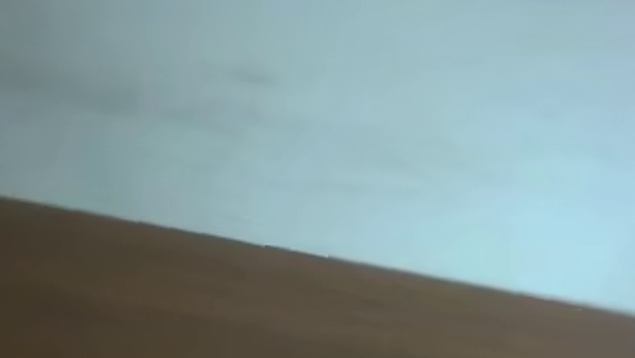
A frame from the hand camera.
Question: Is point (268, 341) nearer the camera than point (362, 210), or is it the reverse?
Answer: Point (268, 341)

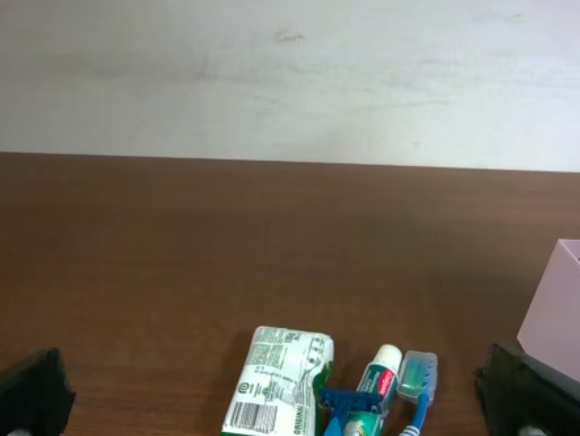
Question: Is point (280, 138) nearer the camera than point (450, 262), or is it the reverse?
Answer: Point (450, 262)

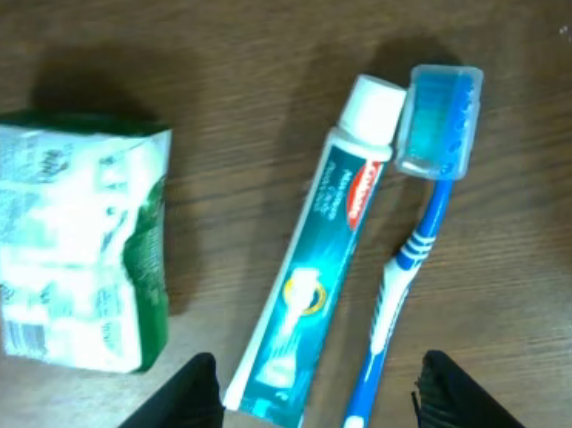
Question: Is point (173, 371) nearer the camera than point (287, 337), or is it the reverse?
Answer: Point (287, 337)

